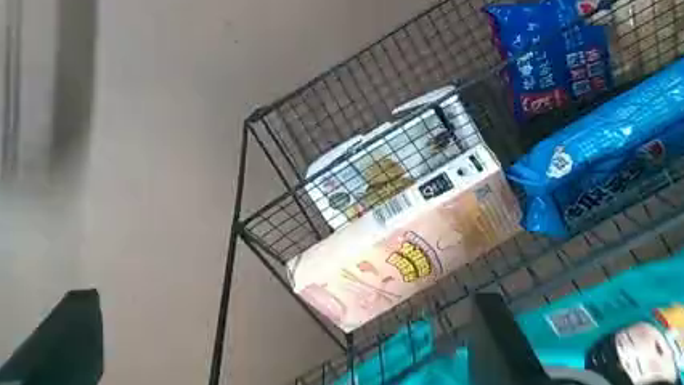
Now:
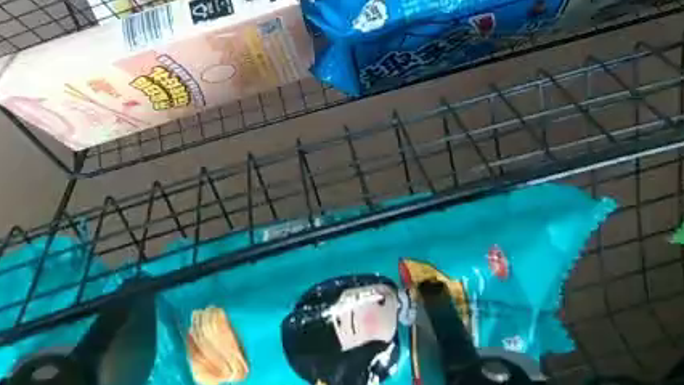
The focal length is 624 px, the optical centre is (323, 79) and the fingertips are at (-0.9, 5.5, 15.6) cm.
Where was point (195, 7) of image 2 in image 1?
[423, 189]
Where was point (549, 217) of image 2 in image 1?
out of view
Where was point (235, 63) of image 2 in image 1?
[461, 228]
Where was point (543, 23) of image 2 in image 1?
out of view
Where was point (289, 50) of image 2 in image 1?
[501, 209]
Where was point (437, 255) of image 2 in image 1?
[678, 300]
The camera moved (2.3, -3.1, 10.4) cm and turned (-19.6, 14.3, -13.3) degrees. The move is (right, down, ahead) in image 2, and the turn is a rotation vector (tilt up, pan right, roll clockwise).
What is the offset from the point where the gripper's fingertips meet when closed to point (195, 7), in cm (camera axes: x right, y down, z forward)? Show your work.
Same point in image 1: (423, 189)
Lens distortion: small
Without the rotation = (423, 189) rotated by (19.6, -14.3, 13.3) degrees = (263, -24)
Shift in x = 263 - 195 = 68 px
Pixels from centre = 263 - 323 = -60 px
Depth = (focal length * move right - pixels from centre * move ahead) / shift = (624 * 2.3 - (-60) * 10.4) / 68 = (1435.2 - (-624)) / 68 = 2059.2 / 68 = 30.3 cm
Right of the camera = (x - centre x) * depth / focal length = (195 - 323) * 30.3 / 624 = -6.2 cm
Down from the camera = (y - centre y) * depth / focal length = (7 - 79) * 30.3 / 624 = -3.5 cm
Offset = (right, down, depth) - fingertips = (-6.2, -3.5, 30.3) - (-0.9, 5.5, 15.6) = (-5.3, -9.0, 14.7) cm
Between the fingers? no
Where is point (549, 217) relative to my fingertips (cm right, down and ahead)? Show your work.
Same point in image 1: out of view, so can't triangulate
Estimated depth: about 15.2 cm
Right of the camera = (x - centre x) * depth / focal length = (549 - 323) * 15.2 / 624 = 5.5 cm
Down from the camera = (y - centre y) * depth / focal length = (217 - 79) * 15.2 / 624 = 3.4 cm
Offset = (right, down, depth) - fingertips = (5.5, 3.4, 15.2) - (-0.9, 5.5, 15.6) = (6.4, -2.1, -0.4) cm
Between the fingers? no
